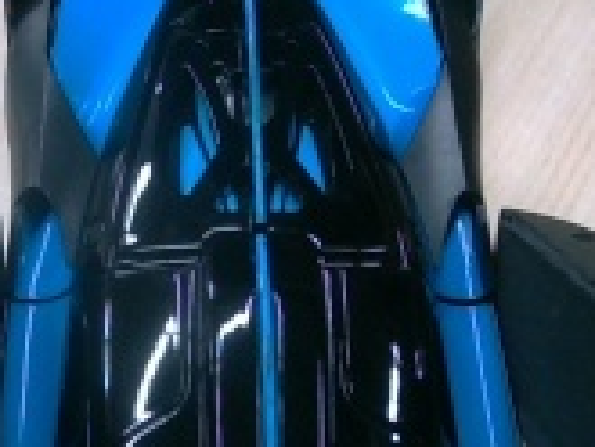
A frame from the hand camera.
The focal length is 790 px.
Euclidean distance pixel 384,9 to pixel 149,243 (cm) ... 4.1
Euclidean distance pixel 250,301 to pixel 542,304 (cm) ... 3.0
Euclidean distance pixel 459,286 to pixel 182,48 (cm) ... 4.2
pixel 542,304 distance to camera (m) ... 0.087
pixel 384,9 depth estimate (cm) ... 9.8
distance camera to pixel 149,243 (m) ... 0.085
